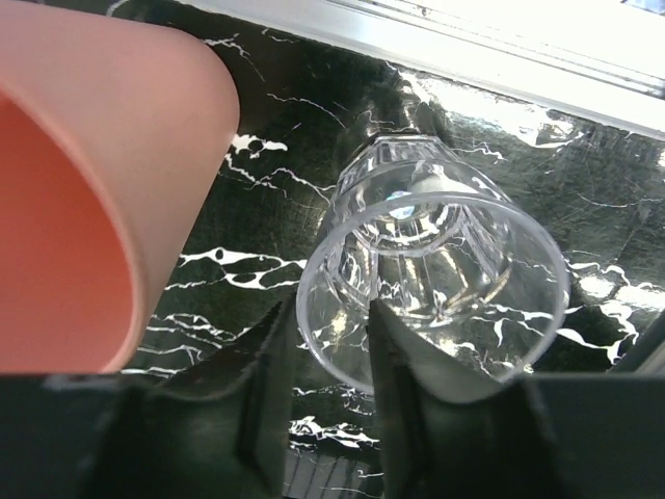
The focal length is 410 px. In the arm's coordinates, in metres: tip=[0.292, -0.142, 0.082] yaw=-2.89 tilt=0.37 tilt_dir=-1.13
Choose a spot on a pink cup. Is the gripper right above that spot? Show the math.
Pink cup: pixel (95, 187)
Going straight down, the gripper lands at: (343, 222)
Gap right in the picture ≈ -0.032 m
Gap up in the picture ≈ 0.068 m
Picture right, in the arm's axes = (cos(yaw), sin(yaw)) = (cos(-2.89), sin(-2.89)) = (-0.969, -0.249)
Picture up, in the arm's axes = (-sin(yaw), cos(yaw)) = (0.249, -0.969)
Move = gap right × picture right + gap up × picture up = -0.032 × (-0.969, -0.249) + 0.068 × (0.249, -0.969) = (0.048, -0.058) m
Target = tip + move = (0.292, -0.142) + (0.048, -0.058) = (0.340, -0.200) m
Length of the move = √(0.048² + (-0.058)²) = 0.075 m
Lined up (within 0.02 m)? 0.075 ≥ 0.02, so no
